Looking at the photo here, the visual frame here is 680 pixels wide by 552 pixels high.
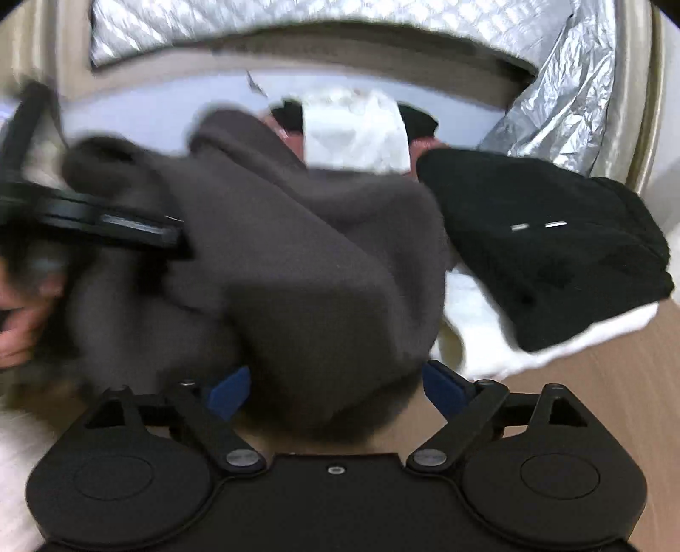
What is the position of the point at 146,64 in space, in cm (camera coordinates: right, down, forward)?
(-60.3, -75.3, 68.3)

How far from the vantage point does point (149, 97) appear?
775 mm

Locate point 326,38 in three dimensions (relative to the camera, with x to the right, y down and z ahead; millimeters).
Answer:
(-24, -776, 724)

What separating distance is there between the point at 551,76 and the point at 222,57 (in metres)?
1.090

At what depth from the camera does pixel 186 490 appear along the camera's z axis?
0.046m

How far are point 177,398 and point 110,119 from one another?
1.209m

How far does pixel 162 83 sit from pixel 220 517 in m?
1.159

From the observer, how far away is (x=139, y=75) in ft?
2.314

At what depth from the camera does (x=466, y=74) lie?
813 millimetres

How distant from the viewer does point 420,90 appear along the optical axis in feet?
2.838

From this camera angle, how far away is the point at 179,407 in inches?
3.07

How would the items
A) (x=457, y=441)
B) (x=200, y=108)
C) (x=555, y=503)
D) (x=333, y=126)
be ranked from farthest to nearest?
(x=200, y=108) → (x=333, y=126) → (x=457, y=441) → (x=555, y=503)

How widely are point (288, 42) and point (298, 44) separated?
0.029 metres

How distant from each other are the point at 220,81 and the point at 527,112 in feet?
3.347

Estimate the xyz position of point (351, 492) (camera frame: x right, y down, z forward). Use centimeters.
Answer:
(0.3, 3.5, 5.0)

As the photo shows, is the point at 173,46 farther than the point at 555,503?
Yes

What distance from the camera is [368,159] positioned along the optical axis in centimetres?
60.8

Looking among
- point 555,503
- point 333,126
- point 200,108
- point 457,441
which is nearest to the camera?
point 555,503

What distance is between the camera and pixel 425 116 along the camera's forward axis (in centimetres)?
69.1

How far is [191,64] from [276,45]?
27.4cm

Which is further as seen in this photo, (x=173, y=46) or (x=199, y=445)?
(x=173, y=46)

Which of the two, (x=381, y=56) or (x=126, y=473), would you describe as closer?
(x=126, y=473)

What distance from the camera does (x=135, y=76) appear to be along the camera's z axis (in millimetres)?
702
